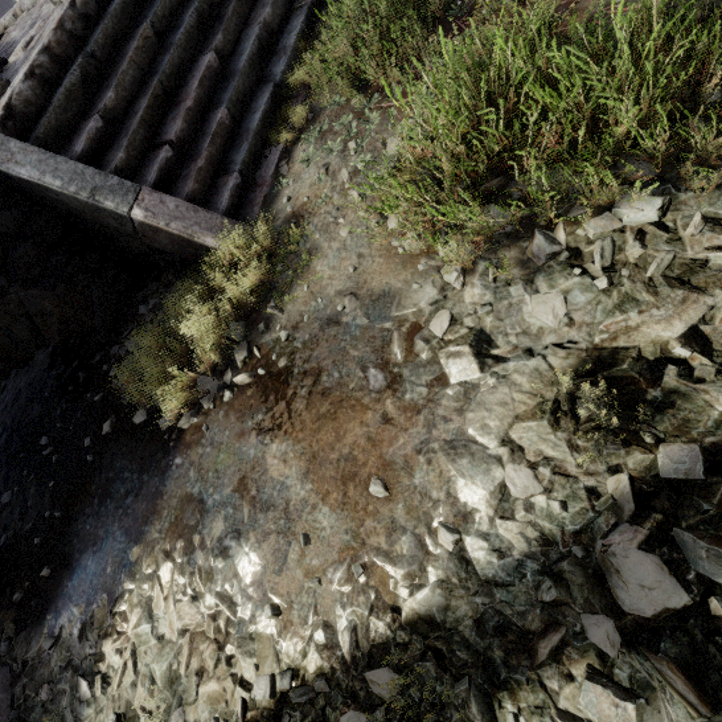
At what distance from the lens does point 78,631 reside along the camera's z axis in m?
2.96

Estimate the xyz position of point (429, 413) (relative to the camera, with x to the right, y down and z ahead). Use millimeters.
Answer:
(371, 289, 2365)

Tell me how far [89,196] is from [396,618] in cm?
375

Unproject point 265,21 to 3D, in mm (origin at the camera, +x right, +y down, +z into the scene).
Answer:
(-997, -3505, 4295)

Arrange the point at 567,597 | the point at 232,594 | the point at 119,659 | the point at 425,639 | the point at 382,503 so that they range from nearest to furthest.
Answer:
the point at 567,597, the point at 425,639, the point at 382,503, the point at 232,594, the point at 119,659

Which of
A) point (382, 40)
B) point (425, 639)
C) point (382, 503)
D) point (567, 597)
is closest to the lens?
point (567, 597)

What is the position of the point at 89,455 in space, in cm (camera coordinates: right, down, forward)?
(-243, 84, 365)

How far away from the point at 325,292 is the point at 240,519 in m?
1.64

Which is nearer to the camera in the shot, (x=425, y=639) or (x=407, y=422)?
(x=425, y=639)

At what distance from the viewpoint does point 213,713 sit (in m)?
2.28

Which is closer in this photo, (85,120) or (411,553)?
(411,553)

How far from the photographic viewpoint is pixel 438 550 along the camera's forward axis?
2.08 metres

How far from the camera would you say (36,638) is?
3137 millimetres

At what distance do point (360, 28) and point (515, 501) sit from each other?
3.84 m

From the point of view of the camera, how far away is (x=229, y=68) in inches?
167

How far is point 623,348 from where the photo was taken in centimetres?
205

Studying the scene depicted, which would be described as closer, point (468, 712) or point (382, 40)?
point (468, 712)

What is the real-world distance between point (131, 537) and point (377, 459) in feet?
6.76

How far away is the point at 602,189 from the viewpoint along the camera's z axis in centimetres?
239

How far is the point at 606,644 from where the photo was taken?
1664 mm

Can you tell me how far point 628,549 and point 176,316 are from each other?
3476 millimetres

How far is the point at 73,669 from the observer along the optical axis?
2.85 meters

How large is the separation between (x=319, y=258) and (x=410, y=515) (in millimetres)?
1985
